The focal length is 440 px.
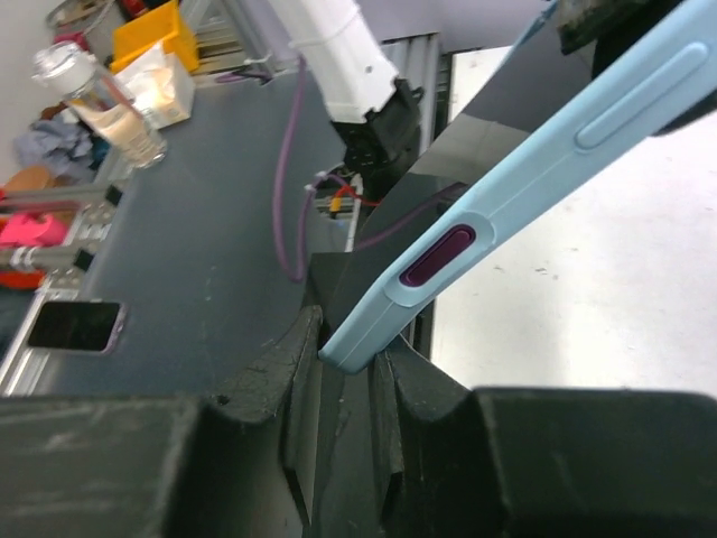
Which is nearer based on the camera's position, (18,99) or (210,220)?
(210,220)

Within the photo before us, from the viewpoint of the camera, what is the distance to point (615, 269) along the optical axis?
0.44 metres

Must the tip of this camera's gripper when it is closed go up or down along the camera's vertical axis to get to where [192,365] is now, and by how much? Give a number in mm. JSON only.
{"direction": "down", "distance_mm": 101}

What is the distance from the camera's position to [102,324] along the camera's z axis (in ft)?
1.97

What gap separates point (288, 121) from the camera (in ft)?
2.28

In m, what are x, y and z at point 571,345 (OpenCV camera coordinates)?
(0.204, 0.074, 0.415)

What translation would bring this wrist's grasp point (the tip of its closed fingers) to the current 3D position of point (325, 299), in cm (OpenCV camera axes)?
(-3.3, 1.9, 37.0)

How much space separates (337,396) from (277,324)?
0.398ft

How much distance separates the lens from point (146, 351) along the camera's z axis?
22.30 inches

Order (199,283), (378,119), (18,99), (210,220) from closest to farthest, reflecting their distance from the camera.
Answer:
(378,119) < (199,283) < (210,220) < (18,99)

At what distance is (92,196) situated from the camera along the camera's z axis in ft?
2.35

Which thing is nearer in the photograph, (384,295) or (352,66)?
(384,295)

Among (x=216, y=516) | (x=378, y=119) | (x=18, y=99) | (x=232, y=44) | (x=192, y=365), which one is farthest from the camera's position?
(x=18, y=99)

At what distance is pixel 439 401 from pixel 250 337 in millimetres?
481

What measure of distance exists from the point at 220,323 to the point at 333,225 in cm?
18.9

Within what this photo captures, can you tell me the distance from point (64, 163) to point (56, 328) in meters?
2.12

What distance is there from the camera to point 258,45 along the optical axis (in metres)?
0.72

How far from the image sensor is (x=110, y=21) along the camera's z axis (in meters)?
2.34

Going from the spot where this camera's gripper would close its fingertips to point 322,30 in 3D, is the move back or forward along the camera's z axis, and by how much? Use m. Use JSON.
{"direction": "forward", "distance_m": 0.218}

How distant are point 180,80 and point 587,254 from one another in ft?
2.32

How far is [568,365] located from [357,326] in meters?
0.37

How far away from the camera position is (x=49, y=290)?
0.68 meters

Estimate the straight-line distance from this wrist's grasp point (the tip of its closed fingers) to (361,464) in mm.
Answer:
322

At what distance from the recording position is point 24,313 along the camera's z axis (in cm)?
69.2

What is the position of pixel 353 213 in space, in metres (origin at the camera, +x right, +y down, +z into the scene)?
(-0.004, -0.069, 0.568)

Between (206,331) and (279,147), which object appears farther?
(279,147)

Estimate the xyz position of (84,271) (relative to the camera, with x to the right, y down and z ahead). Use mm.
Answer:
(-419, 7, 675)
